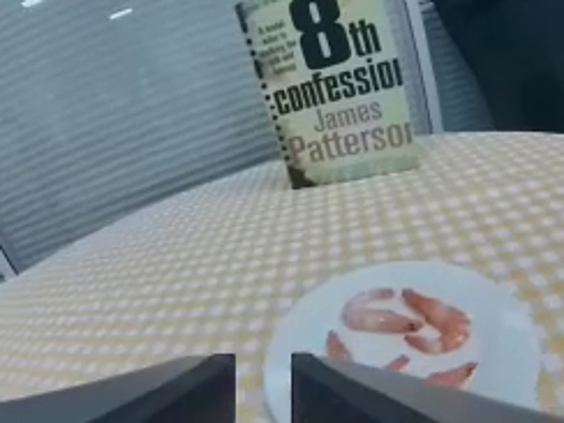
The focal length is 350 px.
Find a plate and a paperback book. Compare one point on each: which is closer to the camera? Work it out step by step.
Plate: at (511, 343), depth ~ 15.3 cm
Paperback book: at (338, 86), depth ~ 39.9 cm
Depths: 15.3 < 39.9
Answer: plate
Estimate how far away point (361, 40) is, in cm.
36.8
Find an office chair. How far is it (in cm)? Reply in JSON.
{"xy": [544, 26], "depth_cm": 63.1}
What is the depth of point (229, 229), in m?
0.424
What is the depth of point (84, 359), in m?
0.268
